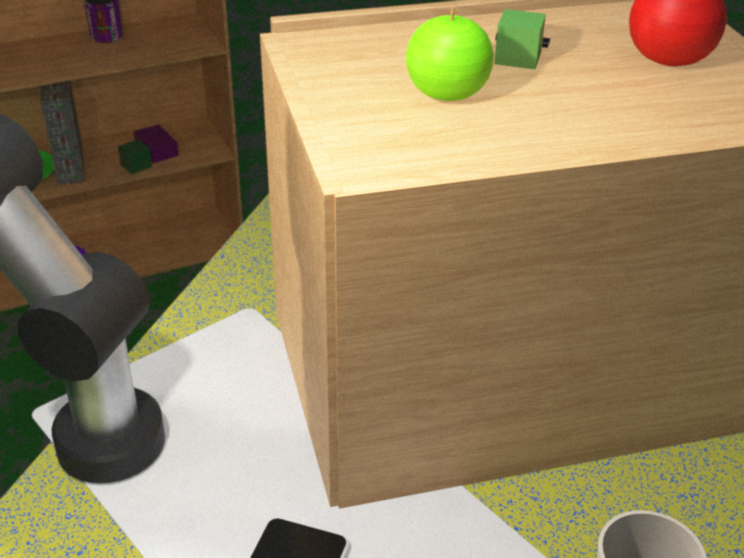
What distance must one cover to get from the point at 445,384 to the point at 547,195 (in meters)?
0.188

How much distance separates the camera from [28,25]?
236.8cm

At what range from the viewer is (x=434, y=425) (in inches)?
34.11

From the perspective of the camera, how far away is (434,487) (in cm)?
91.6

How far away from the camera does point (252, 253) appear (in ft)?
3.959

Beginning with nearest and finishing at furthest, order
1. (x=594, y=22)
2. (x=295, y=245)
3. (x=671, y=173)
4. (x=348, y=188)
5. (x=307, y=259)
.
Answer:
(x=348, y=188)
(x=671, y=173)
(x=307, y=259)
(x=295, y=245)
(x=594, y=22)

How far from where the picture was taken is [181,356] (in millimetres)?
1059

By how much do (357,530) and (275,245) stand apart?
303 millimetres

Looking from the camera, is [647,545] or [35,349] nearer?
[647,545]

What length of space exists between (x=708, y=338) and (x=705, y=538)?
173mm

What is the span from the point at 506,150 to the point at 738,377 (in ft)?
1.132

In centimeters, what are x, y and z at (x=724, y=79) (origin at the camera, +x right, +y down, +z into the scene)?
(29.6, -16.8, 85.6)

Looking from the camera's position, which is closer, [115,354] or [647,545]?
[647,545]

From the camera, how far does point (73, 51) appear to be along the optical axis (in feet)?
7.653

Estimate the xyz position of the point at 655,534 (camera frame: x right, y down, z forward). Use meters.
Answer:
(0.215, 0.193, 0.770)

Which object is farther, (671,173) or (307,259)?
(307,259)

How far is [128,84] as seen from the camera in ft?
8.374

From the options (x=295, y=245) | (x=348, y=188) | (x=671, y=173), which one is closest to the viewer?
(x=348, y=188)

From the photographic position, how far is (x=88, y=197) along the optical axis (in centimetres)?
268.4

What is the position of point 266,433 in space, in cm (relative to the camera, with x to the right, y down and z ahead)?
(-10.1, 14.8, 97.3)

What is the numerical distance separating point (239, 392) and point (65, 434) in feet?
0.578

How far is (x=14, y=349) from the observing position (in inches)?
93.58
